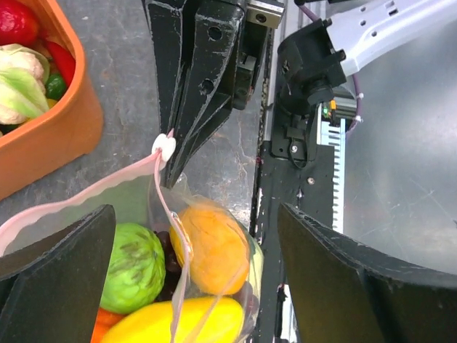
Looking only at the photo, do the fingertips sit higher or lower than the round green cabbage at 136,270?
Higher.
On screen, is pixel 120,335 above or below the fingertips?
Below.
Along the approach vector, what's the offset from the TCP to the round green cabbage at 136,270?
0.5 in.
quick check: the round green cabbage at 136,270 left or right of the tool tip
Left.
